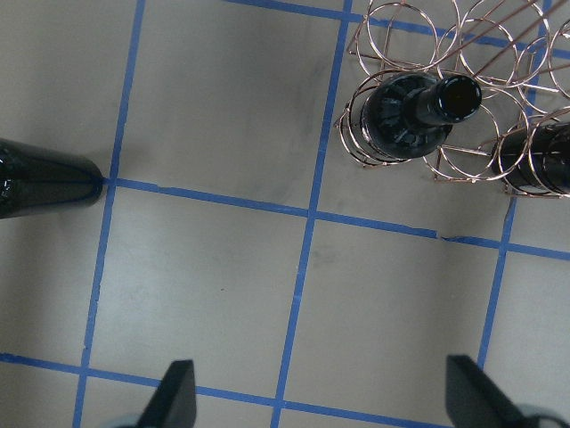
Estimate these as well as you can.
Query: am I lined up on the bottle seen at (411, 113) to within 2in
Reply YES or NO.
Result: NO
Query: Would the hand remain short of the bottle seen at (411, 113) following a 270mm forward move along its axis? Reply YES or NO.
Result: NO
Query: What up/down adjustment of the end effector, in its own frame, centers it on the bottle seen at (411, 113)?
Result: 4.7in up
